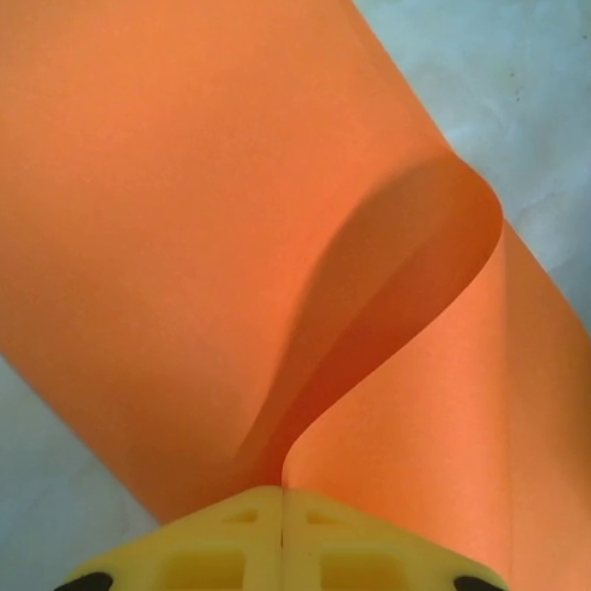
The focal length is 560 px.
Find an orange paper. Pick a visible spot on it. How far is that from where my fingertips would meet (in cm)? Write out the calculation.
Where the fingertips would meet: at (284, 516), depth ~ 9.4 cm
Orange paper: at (178, 183), depth ~ 9.9 cm
Forward = object depth - fingertip depth = 9.9 - 9.4 = 0.5 cm
Right of the fingertips ~ -1.9 cm
Down from the fingertips ~ -5.8 cm
Total distance = sqrt(forward**2 + right**2 + down**2) = sqrt(0.5**2 + (-1.9)**2 + (-5.8)**2) = 6.1 cm
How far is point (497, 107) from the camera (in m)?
0.13
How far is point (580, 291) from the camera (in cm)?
13.4
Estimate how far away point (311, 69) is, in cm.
11.0
